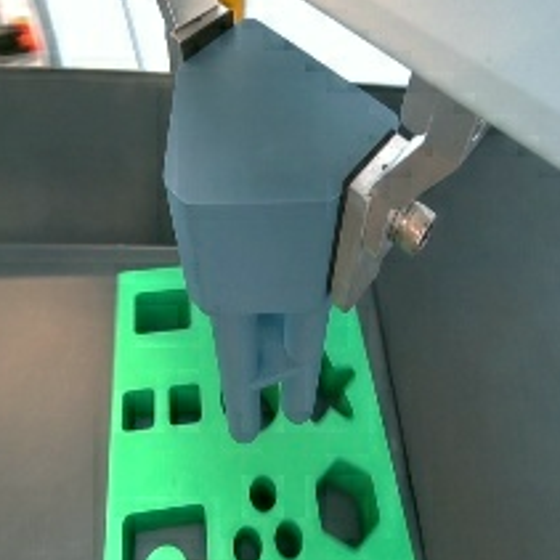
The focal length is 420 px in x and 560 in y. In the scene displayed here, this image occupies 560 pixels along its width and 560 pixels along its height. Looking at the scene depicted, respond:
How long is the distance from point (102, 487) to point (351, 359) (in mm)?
242

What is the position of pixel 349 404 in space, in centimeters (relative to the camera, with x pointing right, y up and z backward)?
(6.1, -8.3, -37.2)

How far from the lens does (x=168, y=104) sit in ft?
1.327

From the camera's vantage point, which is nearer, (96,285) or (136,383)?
(136,383)

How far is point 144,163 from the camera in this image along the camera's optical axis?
0.433 m

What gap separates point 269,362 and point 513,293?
28.0 centimetres

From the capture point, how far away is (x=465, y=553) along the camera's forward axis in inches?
13.43

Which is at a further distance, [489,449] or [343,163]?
[489,449]

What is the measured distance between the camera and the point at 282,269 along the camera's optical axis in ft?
0.432

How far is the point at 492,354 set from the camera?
1.226ft

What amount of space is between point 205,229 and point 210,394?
25.7 centimetres

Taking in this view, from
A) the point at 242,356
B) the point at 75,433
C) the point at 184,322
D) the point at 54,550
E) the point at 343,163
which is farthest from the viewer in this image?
the point at 184,322

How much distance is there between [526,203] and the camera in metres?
0.393

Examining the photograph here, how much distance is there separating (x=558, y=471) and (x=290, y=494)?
7.84 inches

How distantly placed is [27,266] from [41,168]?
0.293 ft

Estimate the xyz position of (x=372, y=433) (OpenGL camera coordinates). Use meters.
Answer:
(0.079, -0.099, -0.360)

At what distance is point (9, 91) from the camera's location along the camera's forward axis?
0.377 metres

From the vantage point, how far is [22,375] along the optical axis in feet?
1.292

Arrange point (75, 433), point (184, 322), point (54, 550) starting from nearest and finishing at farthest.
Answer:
point (54, 550) → point (75, 433) → point (184, 322)

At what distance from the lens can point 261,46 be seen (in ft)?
0.475

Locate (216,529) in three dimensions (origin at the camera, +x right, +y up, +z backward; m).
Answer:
(-0.048, -0.142, -0.309)

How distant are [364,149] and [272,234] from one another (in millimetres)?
33

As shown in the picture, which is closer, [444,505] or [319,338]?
[319,338]
